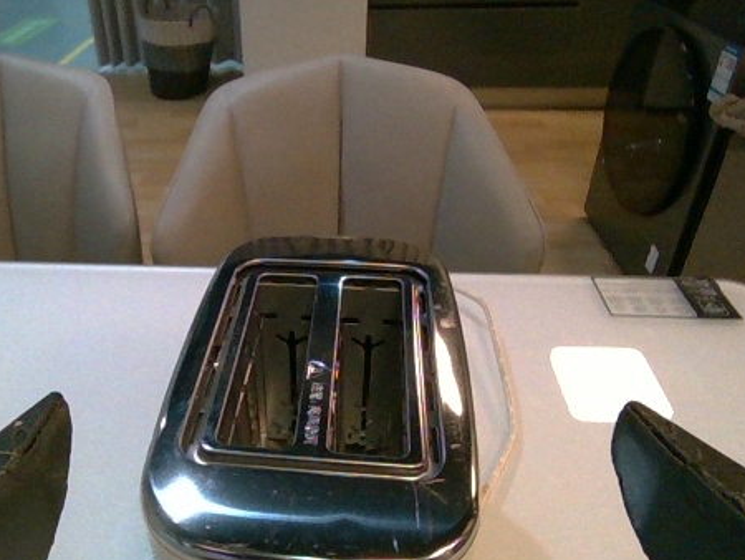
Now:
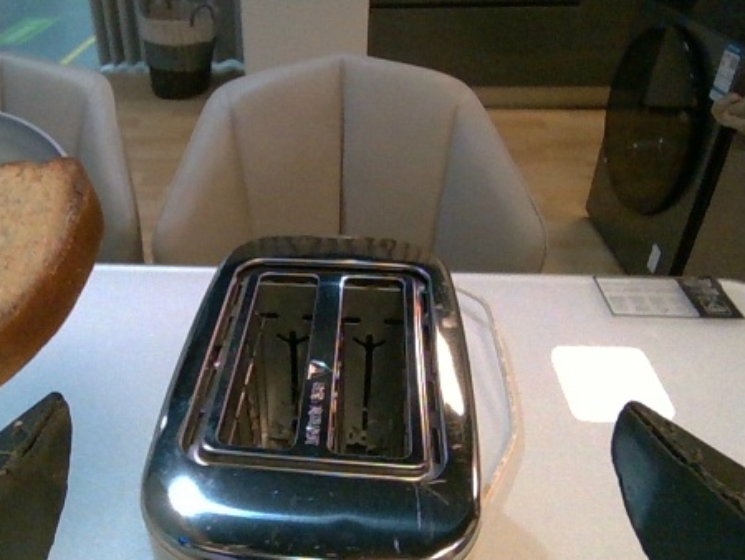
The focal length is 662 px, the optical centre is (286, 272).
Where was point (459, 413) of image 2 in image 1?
[457, 413]
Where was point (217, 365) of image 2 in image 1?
[216, 365]
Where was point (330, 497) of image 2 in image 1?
[329, 497]
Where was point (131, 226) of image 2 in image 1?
[130, 226]
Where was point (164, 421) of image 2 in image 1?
[164, 421]
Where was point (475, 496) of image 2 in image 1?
[474, 495]
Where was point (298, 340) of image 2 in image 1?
[297, 340]
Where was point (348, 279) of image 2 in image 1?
[347, 279]
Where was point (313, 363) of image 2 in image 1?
[312, 363]
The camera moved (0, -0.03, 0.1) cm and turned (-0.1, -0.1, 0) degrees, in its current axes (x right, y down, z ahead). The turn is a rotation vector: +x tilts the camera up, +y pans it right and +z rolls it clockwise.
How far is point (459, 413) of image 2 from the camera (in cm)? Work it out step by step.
In image 1: (457, 413)
Lens distortion: small
Corrected for the turn = (457, 413) rotated by (0.1, 0.1, 0) degrees = (458, 412)
Disparity in x = 458 - 459 = -1 px, too small to triangulate
Depth ~ 31.3 cm
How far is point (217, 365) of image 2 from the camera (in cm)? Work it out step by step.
In image 1: (216, 365)
Lens distortion: small
Corrected for the turn = (216, 365) rotated by (0.1, 0.1, 0) degrees = (217, 364)
Disparity in y = 364 - 365 = -1 px, too small to triangulate
Depth ~ 35.1 cm
